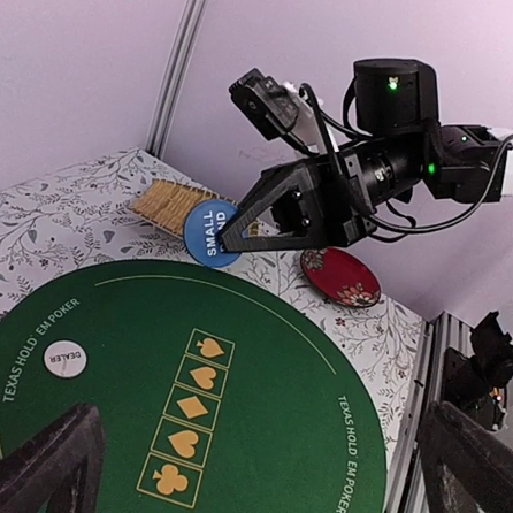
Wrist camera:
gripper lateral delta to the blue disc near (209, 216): left: 4 cm
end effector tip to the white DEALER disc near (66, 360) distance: 36 cm
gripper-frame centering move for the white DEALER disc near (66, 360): left: 21 cm / down: 20 cm
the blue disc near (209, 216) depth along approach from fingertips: 19 cm
